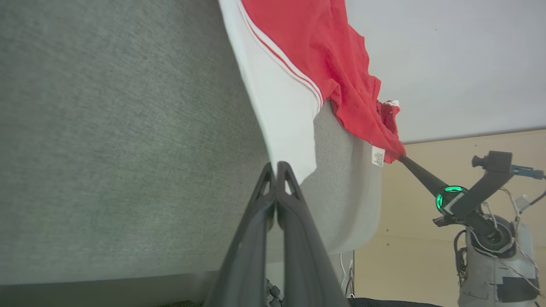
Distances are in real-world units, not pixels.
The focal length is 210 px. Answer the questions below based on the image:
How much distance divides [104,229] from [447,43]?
3.087 feet

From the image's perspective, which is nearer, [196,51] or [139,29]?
[139,29]

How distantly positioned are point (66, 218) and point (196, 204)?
0.07m

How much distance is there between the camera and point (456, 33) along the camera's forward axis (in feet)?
1.98

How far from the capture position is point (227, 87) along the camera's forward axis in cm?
17.5

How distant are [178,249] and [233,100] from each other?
4.98 inches

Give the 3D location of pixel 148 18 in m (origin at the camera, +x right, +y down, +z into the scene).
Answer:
(-0.081, -0.092, 0.127)

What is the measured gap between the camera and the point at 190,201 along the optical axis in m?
0.15

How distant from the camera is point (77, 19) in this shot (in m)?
0.10

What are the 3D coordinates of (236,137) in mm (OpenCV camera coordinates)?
(-33, -22, 181)

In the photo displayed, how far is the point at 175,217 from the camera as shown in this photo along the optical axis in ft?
0.46

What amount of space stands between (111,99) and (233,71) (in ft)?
0.33

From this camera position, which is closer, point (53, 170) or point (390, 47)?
point (53, 170)

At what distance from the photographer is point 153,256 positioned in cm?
13.4

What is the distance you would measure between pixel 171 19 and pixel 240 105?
0.258ft

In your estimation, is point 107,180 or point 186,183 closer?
point 107,180

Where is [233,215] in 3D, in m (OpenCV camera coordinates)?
(-0.035, 0.048, 0.179)

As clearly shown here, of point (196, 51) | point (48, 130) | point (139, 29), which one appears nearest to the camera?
point (48, 130)

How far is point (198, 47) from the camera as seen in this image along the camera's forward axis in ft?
0.51

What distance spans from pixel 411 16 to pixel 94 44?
0.77m

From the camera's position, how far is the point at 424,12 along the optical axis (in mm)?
563

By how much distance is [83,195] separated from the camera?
10.2 centimetres

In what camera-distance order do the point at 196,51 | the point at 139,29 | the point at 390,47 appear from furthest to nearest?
the point at 390,47
the point at 196,51
the point at 139,29
